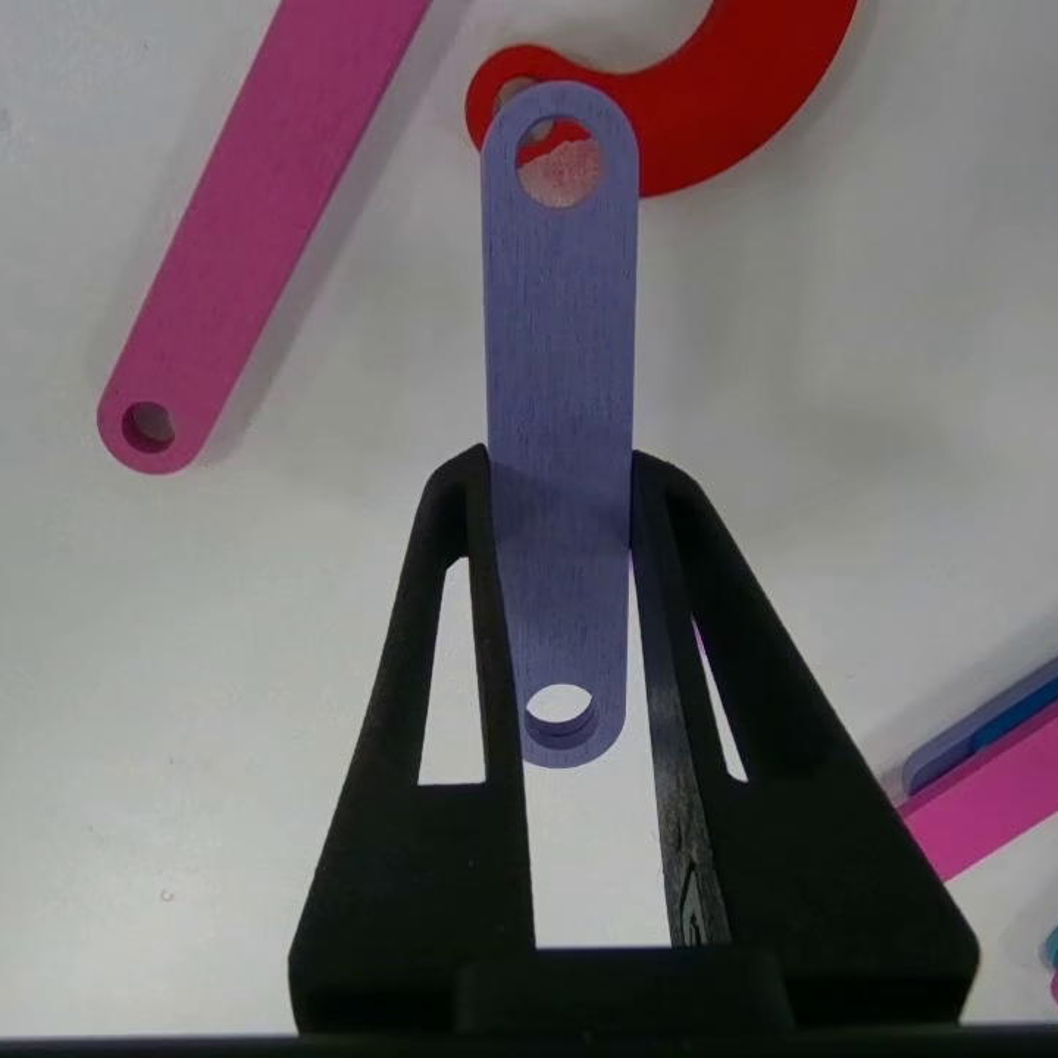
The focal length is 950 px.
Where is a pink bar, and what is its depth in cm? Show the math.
Location: (350, 53)
Opposite edges: (195, 191), (303, 246)
Apparent size = √((303 - 195)² + (246 - 191)²) = 121 px
Physical size ≈ 1.8 cm
Distance = focal length × physical size / apparent size = 950 × 1.8 / 121 = 14.1 cm
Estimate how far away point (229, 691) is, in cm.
18.4
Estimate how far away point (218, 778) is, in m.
0.191
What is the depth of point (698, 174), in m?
0.142
